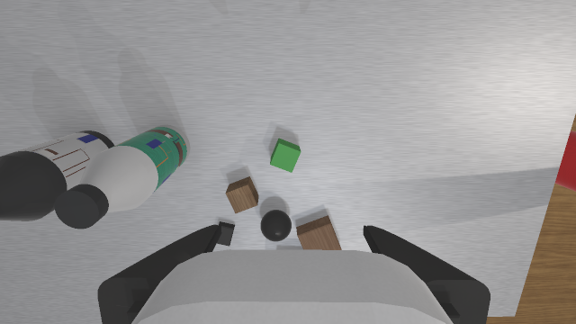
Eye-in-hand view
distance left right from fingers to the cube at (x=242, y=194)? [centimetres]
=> Probably 6.3 cm to the left.
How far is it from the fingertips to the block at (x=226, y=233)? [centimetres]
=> roughly 28.0 cm
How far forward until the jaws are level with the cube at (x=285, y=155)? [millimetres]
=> 214 mm along the approach axis.
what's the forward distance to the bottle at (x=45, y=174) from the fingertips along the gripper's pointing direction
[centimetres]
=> Approx. 11.4 cm.
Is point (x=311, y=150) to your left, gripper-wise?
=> No
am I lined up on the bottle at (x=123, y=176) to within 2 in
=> No
